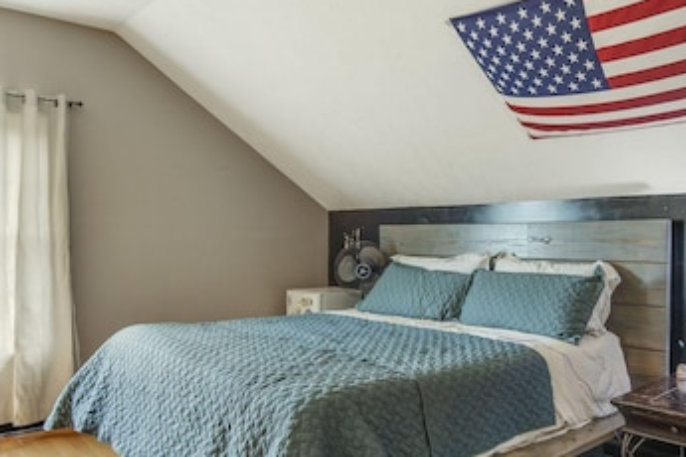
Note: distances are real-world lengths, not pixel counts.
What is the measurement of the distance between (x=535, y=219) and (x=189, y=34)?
7.63 feet

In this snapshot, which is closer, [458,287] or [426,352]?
[426,352]

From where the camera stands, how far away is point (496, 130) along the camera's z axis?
3167 millimetres

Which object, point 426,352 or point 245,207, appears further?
point 245,207

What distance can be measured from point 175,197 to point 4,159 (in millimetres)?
1014

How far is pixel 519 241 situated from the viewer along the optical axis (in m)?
3.59

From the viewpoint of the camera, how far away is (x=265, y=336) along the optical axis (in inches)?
118

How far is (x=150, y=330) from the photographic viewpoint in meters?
3.18

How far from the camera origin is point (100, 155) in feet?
14.1

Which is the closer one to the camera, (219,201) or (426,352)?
(426,352)

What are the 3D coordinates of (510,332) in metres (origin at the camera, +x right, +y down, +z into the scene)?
(0.84, 0.52, 2.92)

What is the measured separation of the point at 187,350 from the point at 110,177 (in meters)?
2.05

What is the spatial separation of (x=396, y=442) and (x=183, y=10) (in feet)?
8.99

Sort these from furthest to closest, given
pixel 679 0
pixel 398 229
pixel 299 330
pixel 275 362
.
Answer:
pixel 398 229 → pixel 299 330 → pixel 275 362 → pixel 679 0

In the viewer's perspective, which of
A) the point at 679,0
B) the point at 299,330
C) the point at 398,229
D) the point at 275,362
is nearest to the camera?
the point at 679,0

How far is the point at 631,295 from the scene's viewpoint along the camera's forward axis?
116 inches

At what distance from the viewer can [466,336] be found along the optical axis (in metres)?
2.85

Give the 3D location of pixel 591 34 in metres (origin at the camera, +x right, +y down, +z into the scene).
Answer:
(0.98, -0.77, 2.29)

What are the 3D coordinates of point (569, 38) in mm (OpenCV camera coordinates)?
(918, -768, 2359)

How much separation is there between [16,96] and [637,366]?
3825mm

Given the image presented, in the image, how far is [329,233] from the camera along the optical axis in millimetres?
5300

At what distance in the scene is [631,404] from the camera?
7.60ft

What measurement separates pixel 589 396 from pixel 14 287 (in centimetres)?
324
